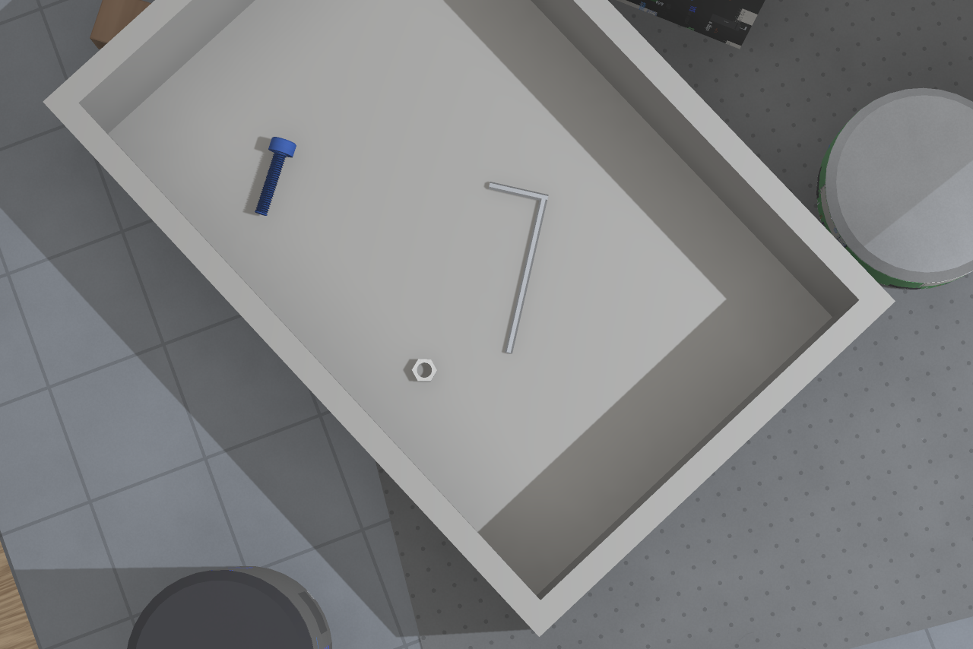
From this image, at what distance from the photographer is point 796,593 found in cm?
98.0

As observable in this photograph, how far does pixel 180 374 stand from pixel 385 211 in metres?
0.116

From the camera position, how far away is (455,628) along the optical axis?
97.8cm

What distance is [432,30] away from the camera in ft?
3.282

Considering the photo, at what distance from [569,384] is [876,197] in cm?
15.6

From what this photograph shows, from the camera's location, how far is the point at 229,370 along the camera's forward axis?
38.98 inches

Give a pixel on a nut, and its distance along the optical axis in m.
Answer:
(419,363), 0.981 m

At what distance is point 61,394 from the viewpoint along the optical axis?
0.989m

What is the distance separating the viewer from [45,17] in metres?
1.005

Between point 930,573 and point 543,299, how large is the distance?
0.208 metres

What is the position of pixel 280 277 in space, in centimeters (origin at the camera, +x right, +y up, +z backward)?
(-9.1, 2.1, -99.0)

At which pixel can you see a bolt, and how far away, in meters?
(274, 171), 0.986 meters

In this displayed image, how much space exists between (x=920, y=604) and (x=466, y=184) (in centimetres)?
27.2

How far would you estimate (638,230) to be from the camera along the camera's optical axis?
99.2 cm

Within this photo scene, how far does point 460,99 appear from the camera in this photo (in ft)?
3.272

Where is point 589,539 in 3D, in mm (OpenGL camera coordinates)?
(45, -94, -979)
